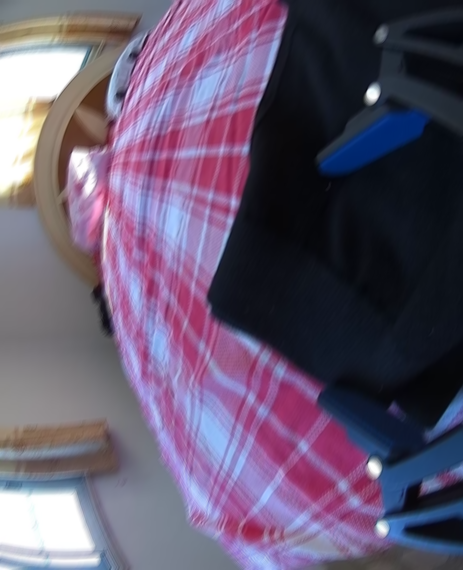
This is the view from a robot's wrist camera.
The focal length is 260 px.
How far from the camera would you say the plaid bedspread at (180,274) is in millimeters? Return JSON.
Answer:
{"value_mm": 267}
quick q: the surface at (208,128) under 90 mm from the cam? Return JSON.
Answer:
{"value": false}
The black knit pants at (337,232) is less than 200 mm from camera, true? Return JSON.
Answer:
{"value": true}
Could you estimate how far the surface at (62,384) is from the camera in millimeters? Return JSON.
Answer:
{"value_mm": 1349}
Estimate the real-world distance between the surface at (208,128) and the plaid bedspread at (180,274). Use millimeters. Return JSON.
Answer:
{"value_mm": 154}
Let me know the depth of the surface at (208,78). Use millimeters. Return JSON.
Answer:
{"value_mm": 224}
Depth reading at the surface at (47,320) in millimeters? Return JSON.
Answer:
{"value_mm": 1639}
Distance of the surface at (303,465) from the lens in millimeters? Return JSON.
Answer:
{"value_mm": 129}
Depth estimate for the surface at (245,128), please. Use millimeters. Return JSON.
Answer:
{"value_mm": 165}
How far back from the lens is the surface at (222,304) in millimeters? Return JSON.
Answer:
{"value_mm": 129}
